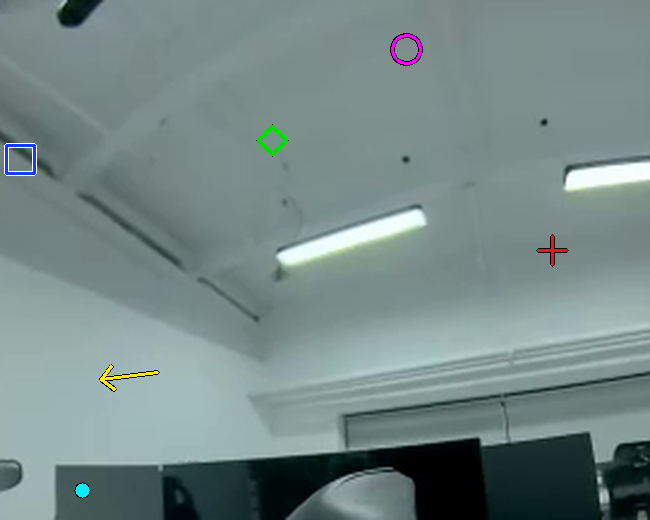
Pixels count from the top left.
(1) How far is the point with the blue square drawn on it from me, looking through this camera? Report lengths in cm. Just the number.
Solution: 238
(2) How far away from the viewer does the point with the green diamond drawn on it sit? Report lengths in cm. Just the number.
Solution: 282
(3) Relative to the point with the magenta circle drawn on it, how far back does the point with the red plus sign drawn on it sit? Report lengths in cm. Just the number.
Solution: 121
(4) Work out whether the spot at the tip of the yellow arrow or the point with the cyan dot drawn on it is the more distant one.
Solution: spot at the tip of the yellow arrow
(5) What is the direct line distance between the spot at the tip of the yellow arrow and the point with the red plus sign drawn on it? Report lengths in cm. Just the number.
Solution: 429
